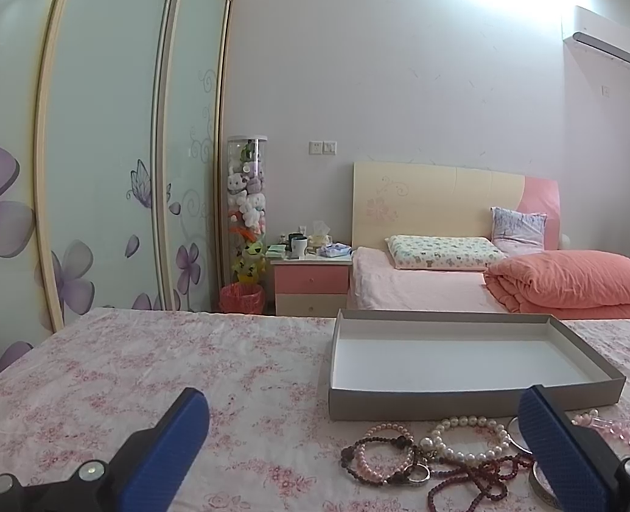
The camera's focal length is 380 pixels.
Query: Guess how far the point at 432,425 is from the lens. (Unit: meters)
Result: 0.30 meters
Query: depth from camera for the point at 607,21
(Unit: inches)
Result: 71 inches
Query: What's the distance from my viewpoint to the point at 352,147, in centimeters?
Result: 233 centimeters
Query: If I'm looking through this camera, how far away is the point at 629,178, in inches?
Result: 87 inches
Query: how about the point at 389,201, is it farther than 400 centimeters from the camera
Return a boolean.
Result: false
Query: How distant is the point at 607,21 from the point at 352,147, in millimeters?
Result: 2347 millimeters
